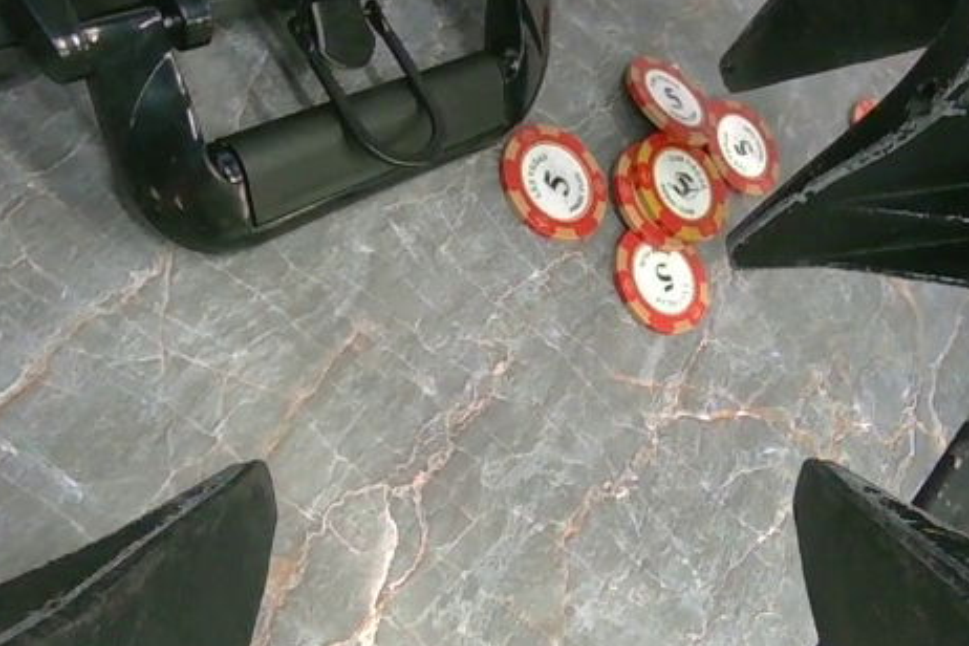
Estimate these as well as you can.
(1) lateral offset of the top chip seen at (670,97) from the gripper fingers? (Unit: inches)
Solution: 1.9 inches to the right, more or less.
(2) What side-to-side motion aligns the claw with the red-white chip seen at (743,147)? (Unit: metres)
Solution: Just about 0.080 metres to the right.
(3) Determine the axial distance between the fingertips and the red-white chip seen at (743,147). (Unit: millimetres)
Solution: 209 millimetres.
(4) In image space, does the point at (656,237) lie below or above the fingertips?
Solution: In the frame, the point at (656,237) is above the fingertips.
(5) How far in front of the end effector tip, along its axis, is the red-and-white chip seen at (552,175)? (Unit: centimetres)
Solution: It's 15.5 centimetres.
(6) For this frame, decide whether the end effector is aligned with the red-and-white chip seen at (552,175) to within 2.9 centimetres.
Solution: nope
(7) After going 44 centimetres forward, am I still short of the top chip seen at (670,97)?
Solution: nope
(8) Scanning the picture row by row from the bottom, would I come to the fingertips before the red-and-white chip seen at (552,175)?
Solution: Yep.
